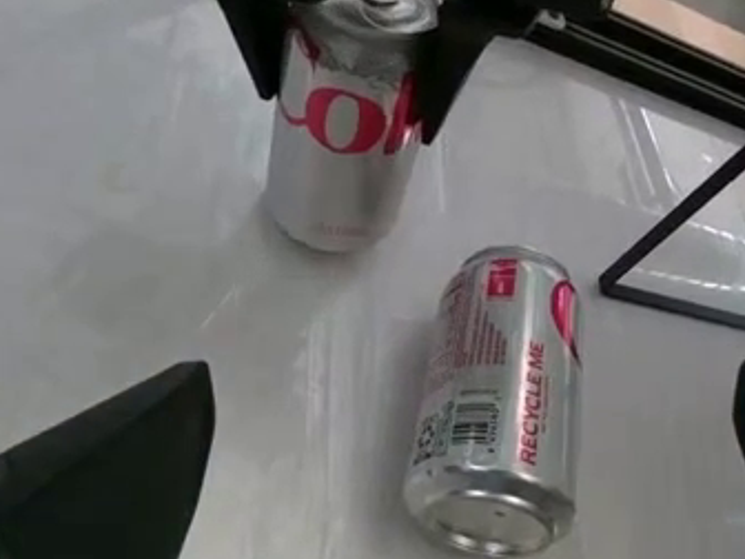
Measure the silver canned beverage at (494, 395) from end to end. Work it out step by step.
Actual span ~ 12.6 cm
Edges: (485, 553), (503, 247)
Apparent span = sqrt((503 - 485)**2 + (553 - 247)**2) = 307 px
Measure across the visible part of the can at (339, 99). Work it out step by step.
Actual span ~ 5.2 cm
Edges: (279, 89), (410, 112)
Apparent span = sqrt((410 - 279)**2 + (112 - 89)**2) = 133 px
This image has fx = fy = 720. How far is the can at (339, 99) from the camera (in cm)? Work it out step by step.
Depth = focal length * actual span / apparent span = 720 * 5.2 / 133 = 28.2 cm
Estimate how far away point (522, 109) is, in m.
0.50
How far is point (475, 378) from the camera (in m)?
0.27
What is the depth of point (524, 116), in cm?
49.9
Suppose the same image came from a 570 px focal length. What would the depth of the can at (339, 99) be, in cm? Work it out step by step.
Depth = focal length * actual span / apparent span = 570 * 5.2 / 133 = 22.3 cm
